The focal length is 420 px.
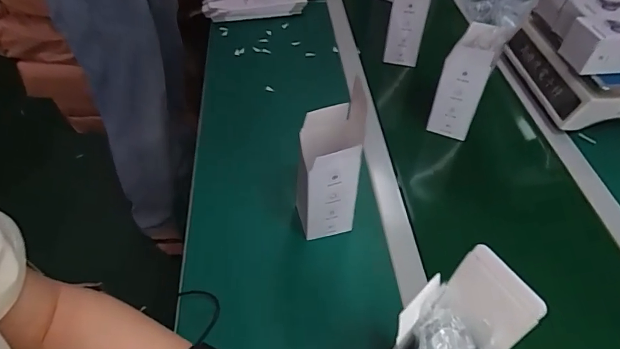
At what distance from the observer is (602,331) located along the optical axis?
2.053ft

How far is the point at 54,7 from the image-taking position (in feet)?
3.07

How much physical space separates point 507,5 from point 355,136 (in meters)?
0.70

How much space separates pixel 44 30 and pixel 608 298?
1.54 metres

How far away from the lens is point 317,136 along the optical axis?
21.00 inches

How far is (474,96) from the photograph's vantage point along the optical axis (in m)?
0.71

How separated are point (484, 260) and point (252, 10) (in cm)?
85.3

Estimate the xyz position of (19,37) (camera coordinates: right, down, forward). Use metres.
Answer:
(-0.905, -0.427, 1.301)

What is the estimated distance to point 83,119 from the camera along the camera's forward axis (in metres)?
1.66

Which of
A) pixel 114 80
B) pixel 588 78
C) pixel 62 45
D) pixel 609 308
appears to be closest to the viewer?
pixel 609 308

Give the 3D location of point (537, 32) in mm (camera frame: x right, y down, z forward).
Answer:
(469, -293, 860)

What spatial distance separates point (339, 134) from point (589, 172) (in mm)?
528

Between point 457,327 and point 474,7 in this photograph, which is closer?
point 457,327

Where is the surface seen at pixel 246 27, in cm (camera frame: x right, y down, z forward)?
(-15.4, -35.8, 101.0)

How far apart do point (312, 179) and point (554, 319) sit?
0.45m

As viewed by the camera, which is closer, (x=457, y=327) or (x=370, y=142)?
(x=457, y=327)

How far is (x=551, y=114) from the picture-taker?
78.4 cm

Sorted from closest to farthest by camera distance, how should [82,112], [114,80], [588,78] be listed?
[588,78]
[114,80]
[82,112]

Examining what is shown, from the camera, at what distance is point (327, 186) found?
54.2cm

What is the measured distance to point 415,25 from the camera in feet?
2.78

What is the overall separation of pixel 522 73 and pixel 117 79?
0.89 meters

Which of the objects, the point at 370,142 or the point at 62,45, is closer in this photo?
the point at 370,142

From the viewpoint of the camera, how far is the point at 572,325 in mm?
648
